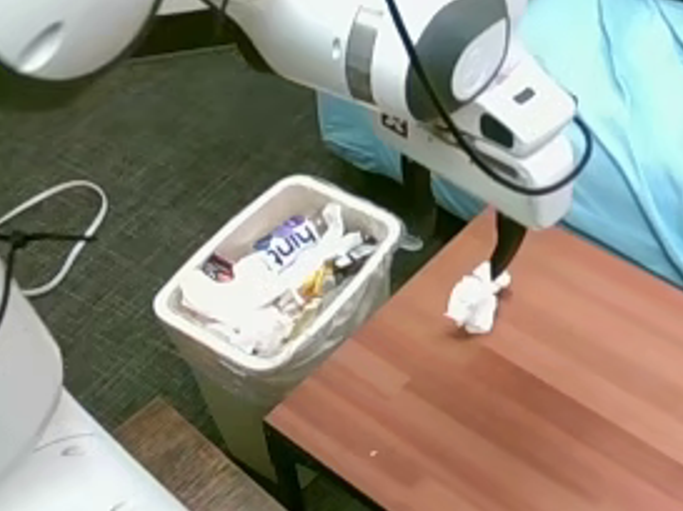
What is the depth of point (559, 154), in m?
0.753
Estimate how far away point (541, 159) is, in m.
0.743
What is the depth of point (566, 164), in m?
0.762
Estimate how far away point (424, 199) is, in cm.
89.4
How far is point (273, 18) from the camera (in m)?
0.654
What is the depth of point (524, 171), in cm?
74.6
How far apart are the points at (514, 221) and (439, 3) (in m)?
0.243
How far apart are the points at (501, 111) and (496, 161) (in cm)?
6.0
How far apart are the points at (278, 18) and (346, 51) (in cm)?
5.5
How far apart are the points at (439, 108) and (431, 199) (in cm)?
25.5
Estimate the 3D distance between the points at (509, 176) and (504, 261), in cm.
11.1
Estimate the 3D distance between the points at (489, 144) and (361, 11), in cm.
17.0
